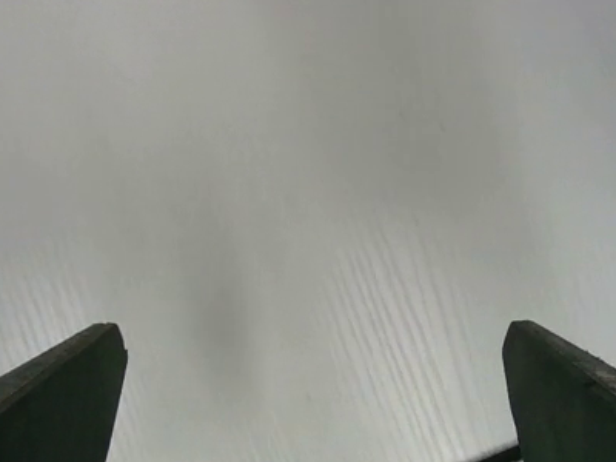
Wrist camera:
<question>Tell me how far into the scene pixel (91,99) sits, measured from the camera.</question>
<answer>12 inches</answer>
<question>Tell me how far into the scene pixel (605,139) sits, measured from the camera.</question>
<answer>14 inches</answer>
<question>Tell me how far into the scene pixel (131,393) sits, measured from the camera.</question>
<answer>12 inches</answer>
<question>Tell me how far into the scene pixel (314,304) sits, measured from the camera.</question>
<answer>13 inches</answer>
